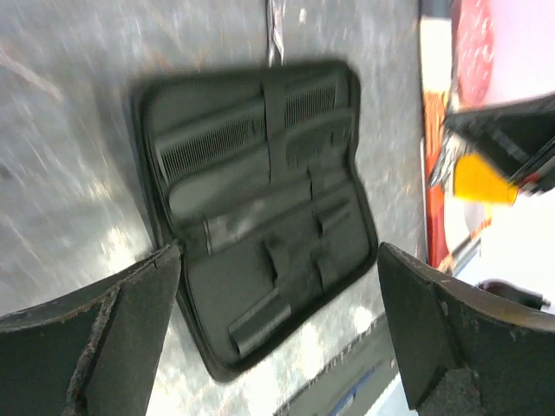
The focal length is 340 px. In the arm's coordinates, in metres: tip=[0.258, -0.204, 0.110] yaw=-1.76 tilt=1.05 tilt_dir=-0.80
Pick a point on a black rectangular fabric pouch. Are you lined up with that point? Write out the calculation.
Black rectangular fabric pouch: pixel (253, 186)
Where the gripper would land, going straight down: (177, 230)
Offset right in the picture ≈ 0.064 m
Offset up in the picture ≈ 0.026 m
Picture right, in the arm's axes = (cos(yaw), sin(yaw)) = (cos(-1.76), sin(-1.76)) = (-0.188, -0.982)
Picture up, in the arm's axes = (-sin(yaw), cos(yaw)) = (0.982, -0.188)
Move = offset right × picture right + offset up × picture up = 0.064 × (-0.188, -0.982) + 0.026 × (0.982, -0.188) = (0.013, -0.068) m
Goal = tip + move = (0.258, -0.204) + (0.013, -0.068) = (0.271, -0.272) m
Length of the move = √(0.013² + (-0.068)²) = 0.069 m
Lined up (within 0.02 m)? 0.069 ≥ 0.02, so no
